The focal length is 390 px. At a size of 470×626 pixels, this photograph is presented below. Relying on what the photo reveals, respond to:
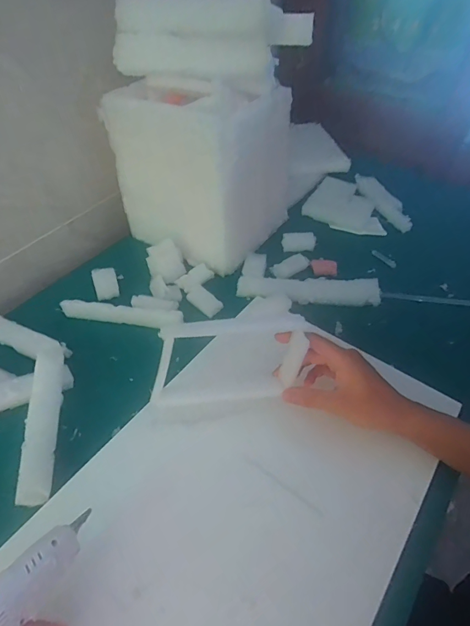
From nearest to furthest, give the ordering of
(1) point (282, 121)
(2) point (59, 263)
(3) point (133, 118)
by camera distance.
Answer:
(3) point (133, 118)
(1) point (282, 121)
(2) point (59, 263)

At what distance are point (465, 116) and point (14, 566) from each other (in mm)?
1196

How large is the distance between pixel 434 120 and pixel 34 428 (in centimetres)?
112.1

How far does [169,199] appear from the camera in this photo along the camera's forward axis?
59.3 cm

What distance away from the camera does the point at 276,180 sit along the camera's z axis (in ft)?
2.114

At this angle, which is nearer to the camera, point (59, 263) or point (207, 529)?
point (207, 529)

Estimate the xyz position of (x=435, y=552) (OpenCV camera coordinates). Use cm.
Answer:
(53.8, 64.2, 104.9)

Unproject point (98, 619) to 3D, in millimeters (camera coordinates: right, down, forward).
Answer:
(-114, 257, 327)

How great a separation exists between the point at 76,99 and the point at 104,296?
0.966 feet

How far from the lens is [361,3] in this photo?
86.6 centimetres

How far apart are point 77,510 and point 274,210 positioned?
521mm

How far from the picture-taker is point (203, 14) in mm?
442

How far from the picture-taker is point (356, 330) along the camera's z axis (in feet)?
1.840

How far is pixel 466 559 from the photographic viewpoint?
1.017 meters

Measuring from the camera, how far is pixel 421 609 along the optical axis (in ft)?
1.508

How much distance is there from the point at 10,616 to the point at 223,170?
48.6 cm

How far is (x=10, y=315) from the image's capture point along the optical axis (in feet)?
1.826

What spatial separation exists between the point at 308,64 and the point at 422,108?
318mm

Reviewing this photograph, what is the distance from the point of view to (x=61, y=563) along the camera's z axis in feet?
1.001

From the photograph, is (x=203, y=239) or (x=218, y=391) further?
(x=203, y=239)

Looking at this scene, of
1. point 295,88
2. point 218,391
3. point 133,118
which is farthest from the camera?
point 295,88

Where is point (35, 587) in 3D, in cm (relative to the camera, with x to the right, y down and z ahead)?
(-14.7, 20.2, 28.7)

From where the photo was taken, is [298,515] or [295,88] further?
[295,88]
